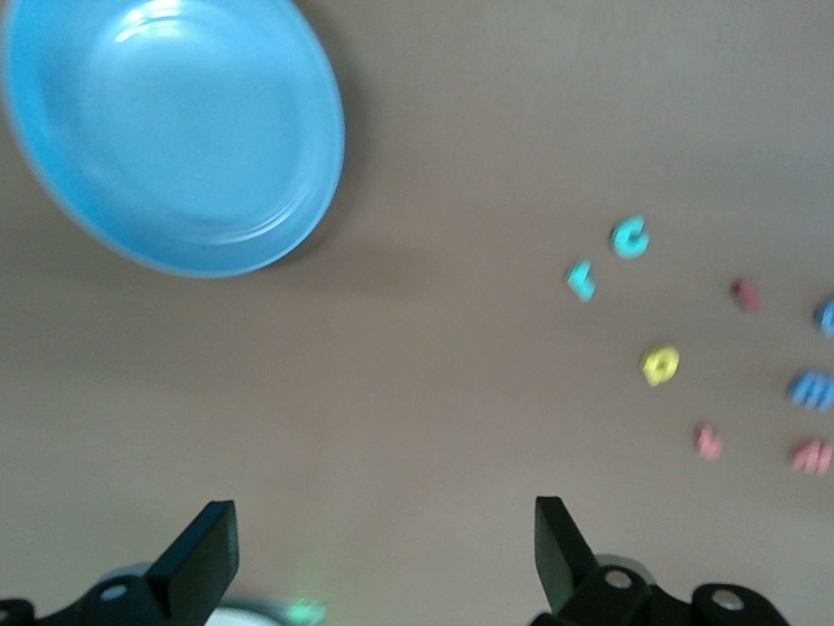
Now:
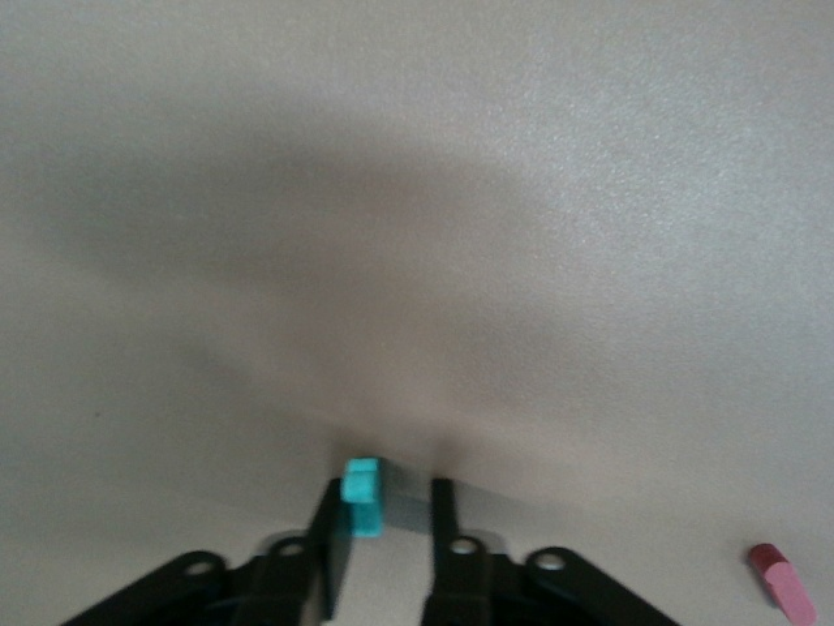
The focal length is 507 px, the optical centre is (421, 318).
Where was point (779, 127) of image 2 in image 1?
[719, 115]
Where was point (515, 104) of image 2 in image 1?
[617, 130]
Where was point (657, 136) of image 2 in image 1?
[672, 129]
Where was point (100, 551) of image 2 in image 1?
[464, 338]
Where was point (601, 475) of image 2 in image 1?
[665, 263]
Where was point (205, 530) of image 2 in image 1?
[506, 320]
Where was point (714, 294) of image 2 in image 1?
[702, 182]
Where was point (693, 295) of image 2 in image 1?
[694, 184]
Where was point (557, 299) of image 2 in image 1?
[640, 197]
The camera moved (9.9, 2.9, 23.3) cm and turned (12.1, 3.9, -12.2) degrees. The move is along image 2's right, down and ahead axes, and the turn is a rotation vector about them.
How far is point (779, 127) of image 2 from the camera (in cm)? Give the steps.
In image 1: (719, 115)
Lens distortion: small
Without the rotation = (719, 115) rotated by (-12.1, -3.9, 12.2) degrees = (684, 293)
Shift in y = 293 - 127 = 166 px
Pixels from centre = 293 - 318 = -25 px
Depth = (focal length * move down - pixels from centre * move ahead) / shift = (507 * 2.9 - (-25) * 23.3) / 166 = (1470.3 - (-582.5)) / 166 = 2052.8 / 166 = 12.4 cm
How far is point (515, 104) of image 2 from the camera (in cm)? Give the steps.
In image 1: (617, 130)
Lens distortion: small
Without the rotation = (617, 130) rotated by (-12.1, -3.9, 12.2) degrees = (592, 285)
Shift in y = 285 - 104 = 181 px
Pixels from centre = 285 - 318 = -33 px
Depth = (focal length * move down - pixels from centre * move ahead) / shift = (507 * 2.9 - (-33) * 23.3) / 181 = (1470.3 - (-768.9)) / 181 = 2239.2 / 181 = 12.4 cm
